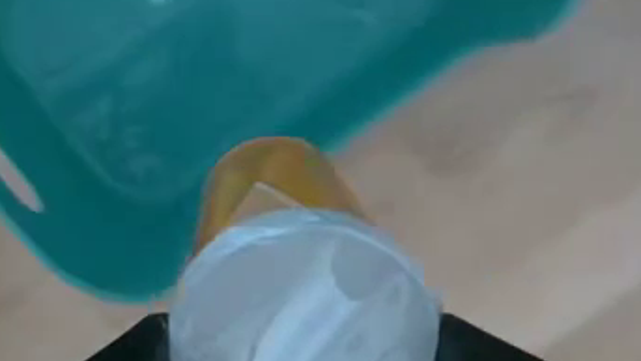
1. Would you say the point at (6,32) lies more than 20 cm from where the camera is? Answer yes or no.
yes
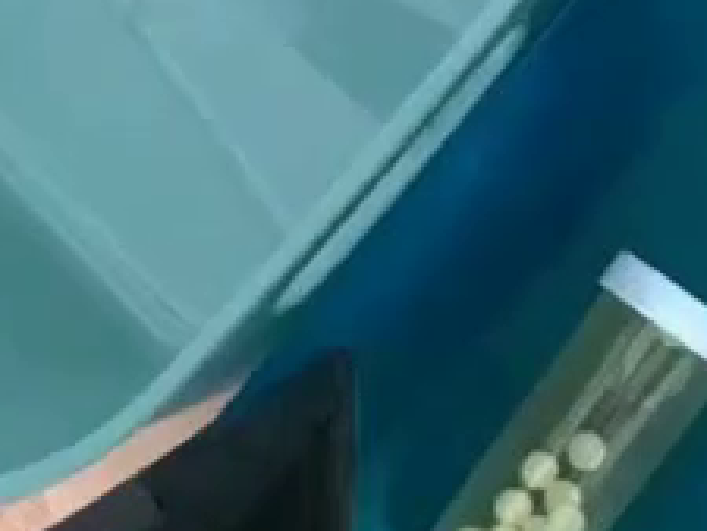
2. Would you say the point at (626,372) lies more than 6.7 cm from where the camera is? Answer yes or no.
yes
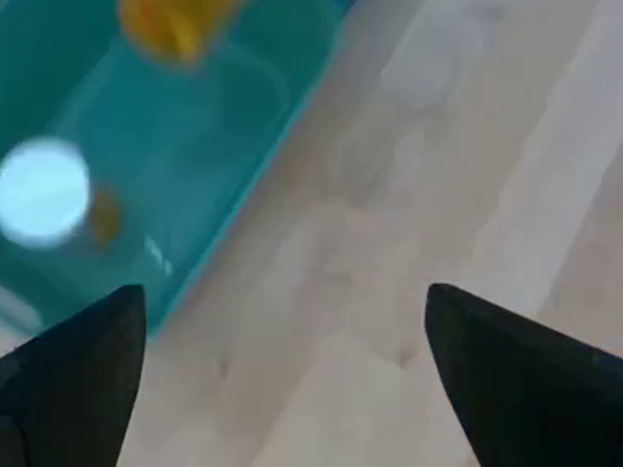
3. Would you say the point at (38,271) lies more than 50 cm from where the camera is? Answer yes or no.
no
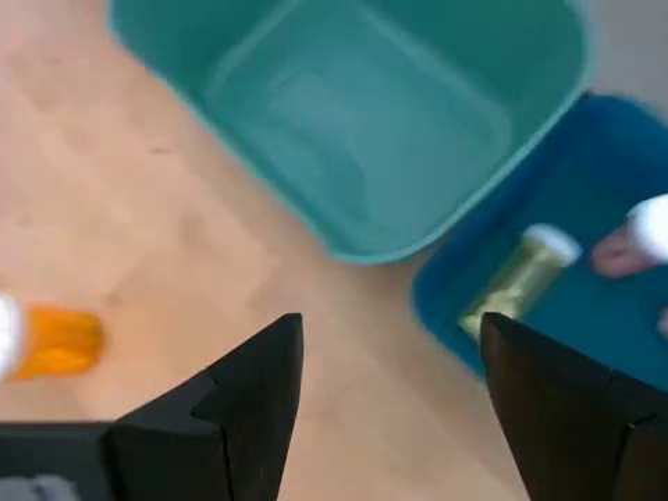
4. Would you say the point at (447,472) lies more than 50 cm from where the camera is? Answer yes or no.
no
